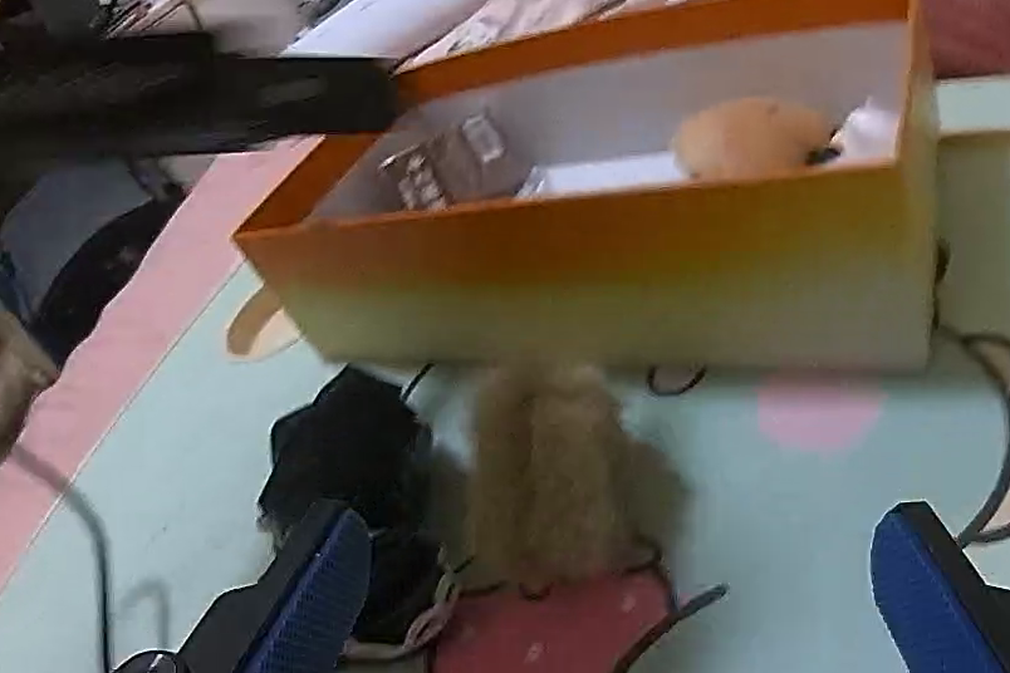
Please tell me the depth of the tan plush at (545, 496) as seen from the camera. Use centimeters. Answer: 17.6 cm
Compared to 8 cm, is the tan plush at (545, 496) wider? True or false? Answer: false
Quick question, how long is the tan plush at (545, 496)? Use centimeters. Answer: 5.3 cm
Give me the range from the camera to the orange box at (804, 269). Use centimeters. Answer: 18.3 cm
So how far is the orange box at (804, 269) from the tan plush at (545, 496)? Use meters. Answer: 0.082 m
